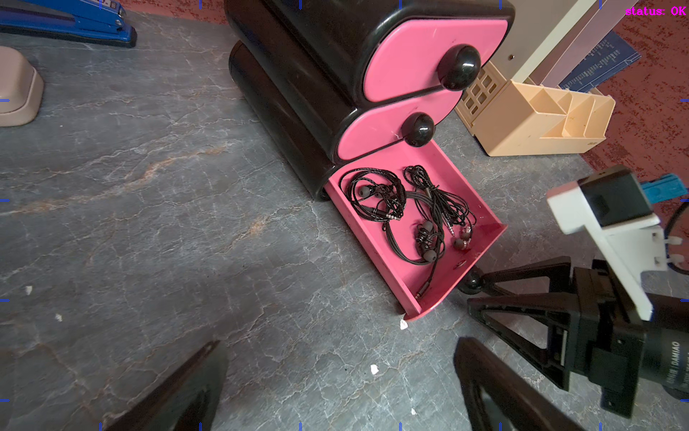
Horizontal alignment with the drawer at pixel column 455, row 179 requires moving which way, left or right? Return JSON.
{"value": "right"}

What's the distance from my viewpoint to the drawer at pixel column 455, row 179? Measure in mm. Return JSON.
{"value_mm": 316}

